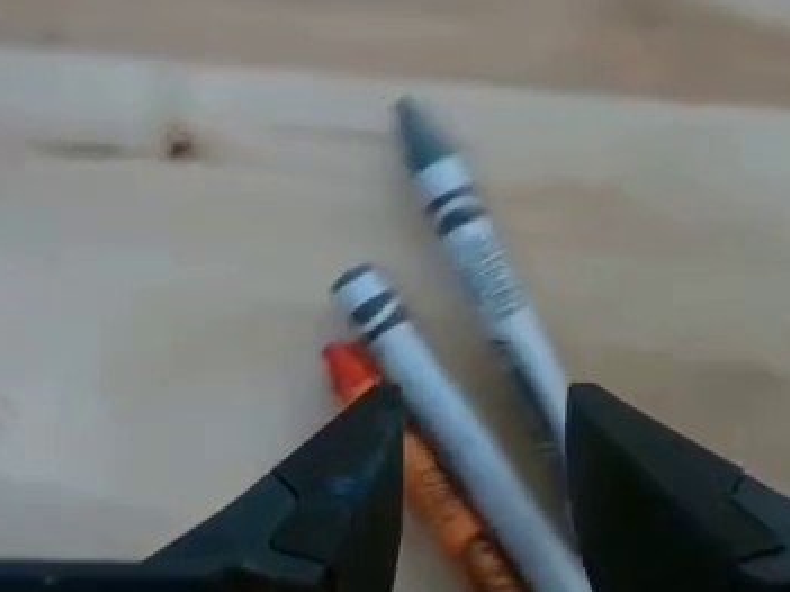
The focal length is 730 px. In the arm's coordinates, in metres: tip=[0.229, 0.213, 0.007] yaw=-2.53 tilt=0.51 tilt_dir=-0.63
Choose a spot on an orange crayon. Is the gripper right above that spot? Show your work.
Orange crayon: pixel (455, 536)
Spot straight below the gripper: (501, 417)
Error right in the picture: about -0.007 m
Error up in the picture: about -0.018 m
Picture right, in the arm's axes = (cos(yaw), sin(yaw)) = (cos(-2.53), sin(-2.53)) = (-0.819, -0.574)
Picture up, in the arm's axes = (-sin(yaw), cos(yaw)) = (0.574, -0.819)
Move = error right * picture right + error up * picture up = -0.007 * (-0.819, -0.574) + (-0.018) * (0.574, -0.819) = (-0.005, 0.019) m
Goal = tip + move = (0.229, 0.213) + (-0.005, 0.019) = (0.224, 0.232) m
Length of the move = sqrt((-0.005)^2 + 0.019^2) = 0.01965 m
Lined up (within 0.02 m)? 0.01965 < 0.02, so yes
